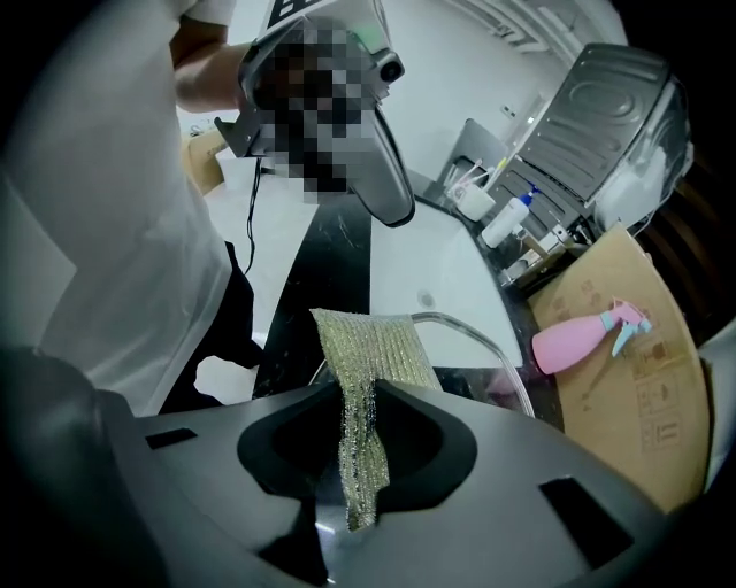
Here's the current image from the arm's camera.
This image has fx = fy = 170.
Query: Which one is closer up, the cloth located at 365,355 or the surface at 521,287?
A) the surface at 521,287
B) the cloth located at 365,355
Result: B
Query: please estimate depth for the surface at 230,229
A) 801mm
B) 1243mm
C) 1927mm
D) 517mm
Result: B
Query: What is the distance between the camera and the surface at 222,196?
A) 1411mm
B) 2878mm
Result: A
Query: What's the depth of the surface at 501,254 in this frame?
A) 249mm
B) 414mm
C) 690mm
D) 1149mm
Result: B
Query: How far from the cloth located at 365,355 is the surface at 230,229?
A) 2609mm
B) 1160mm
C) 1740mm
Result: C
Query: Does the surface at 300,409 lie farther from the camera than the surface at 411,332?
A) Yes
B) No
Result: B
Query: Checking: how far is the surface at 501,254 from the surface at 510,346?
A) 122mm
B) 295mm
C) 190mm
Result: B
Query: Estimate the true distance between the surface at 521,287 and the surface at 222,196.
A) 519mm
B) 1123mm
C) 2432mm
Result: C
